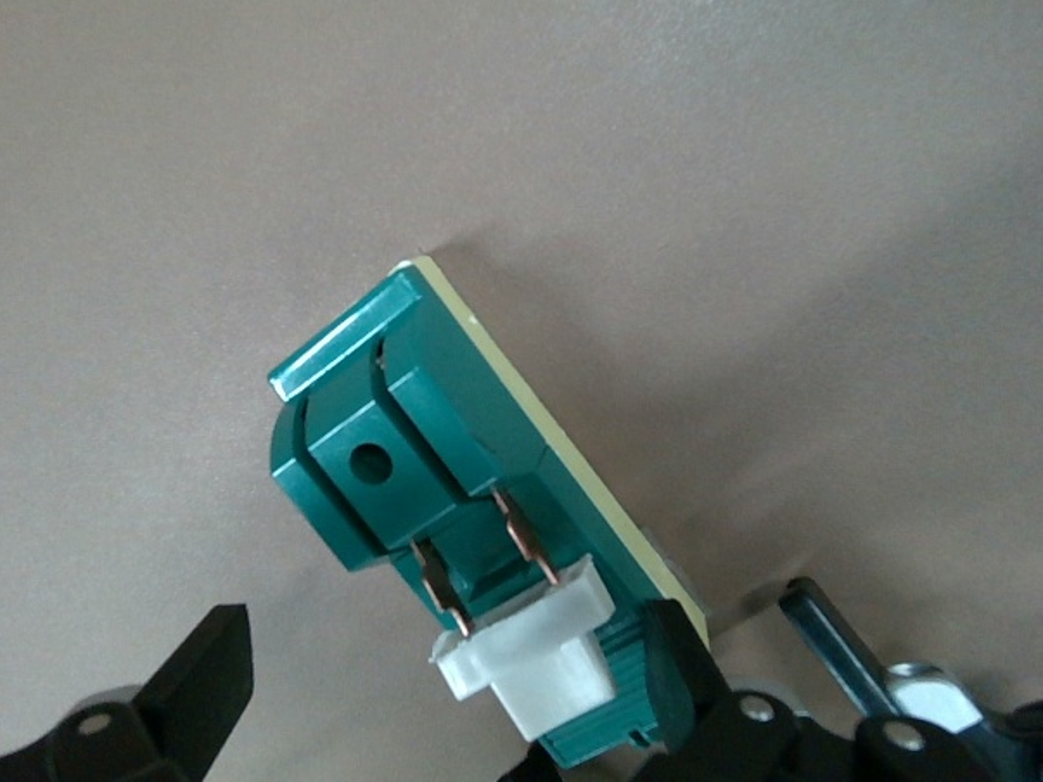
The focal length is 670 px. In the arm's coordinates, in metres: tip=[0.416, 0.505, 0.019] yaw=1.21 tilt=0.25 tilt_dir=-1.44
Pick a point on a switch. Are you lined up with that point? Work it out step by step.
Switch: pixel (403, 452)
Going straight down, the gripper lands at: (449, 613)
Offset right in the image ≈ 0.000 m
Offset up in the image ≈ 0.051 m
Image right, in the arm's axes = (cos(yaw), sin(yaw)) = (cos(1.21), sin(1.21)) = (0.353, 0.936)
Image up, in the arm's axes = (-sin(yaw), cos(yaw)) = (-0.936, 0.353)
Move = offset right × image right + offset up × image up = 0.000 × (0.353, 0.936) + 0.051 × (-0.936, 0.353) = (-0.048, 0.018) m
Target = tip + move = (0.416, 0.505) + (-0.048, 0.018) = (0.368, 0.523) m
Length of the move = √((-0.048)² + 0.018²) = 0.051 m
Lined up (within 0.02 m)? 0.051 ≥ 0.02, so no
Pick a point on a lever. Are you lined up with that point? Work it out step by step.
Lever: pixel (533, 670)
Going straight down, the gripper lands at: (449, 613)
Offset right in the image ≈ 0.025 m
Offset up in the image ≈ 0.005 m (measured in the arm's xy plane; from this camera angle, the point appears below the landing spot)
Image right, in the arm's axes = (cos(yaw), sin(yaw)) = (cos(1.21), sin(1.21)) = (0.353, 0.936)
Image up, in the arm's axes = (-sin(yaw), cos(yaw)) = (-0.936, 0.353)
Move = offset right × image right + offset up × image up = 0.025 × (0.353, 0.936) + 0.005 × (-0.936, 0.353) = (0.004, 0.025) m
Target = tip + move = (0.416, 0.505) + (0.004, 0.025) = (0.420, 0.530) m
Length of the move = √(0.004² + 0.025²) = 0.025 m
Lined up (within 0.02 m)? 0.025 ≥ 0.02, so no
